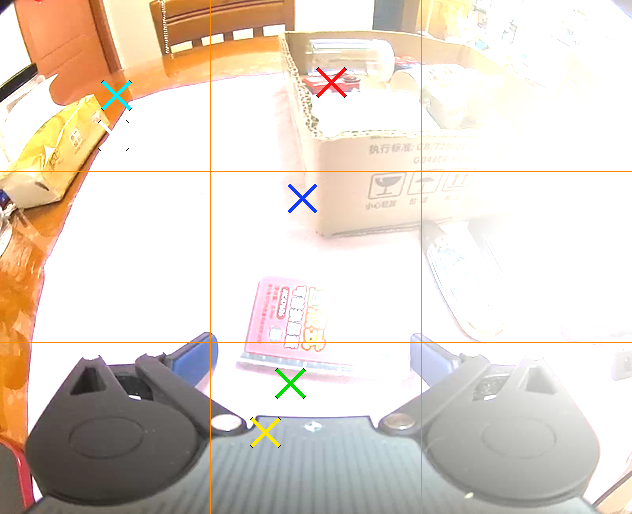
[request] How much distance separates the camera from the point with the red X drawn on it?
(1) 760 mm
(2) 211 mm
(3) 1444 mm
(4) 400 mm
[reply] 2
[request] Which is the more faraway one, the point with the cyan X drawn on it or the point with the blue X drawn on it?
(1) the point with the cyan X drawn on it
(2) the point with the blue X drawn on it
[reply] 1
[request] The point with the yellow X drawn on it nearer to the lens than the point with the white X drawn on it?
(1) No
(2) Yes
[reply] 2
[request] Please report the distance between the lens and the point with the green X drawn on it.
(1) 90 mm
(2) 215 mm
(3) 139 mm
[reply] 3
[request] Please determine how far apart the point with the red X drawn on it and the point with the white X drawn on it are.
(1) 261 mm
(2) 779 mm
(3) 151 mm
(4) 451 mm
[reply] 1
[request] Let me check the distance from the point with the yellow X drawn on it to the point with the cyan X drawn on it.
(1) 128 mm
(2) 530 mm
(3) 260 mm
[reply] 2
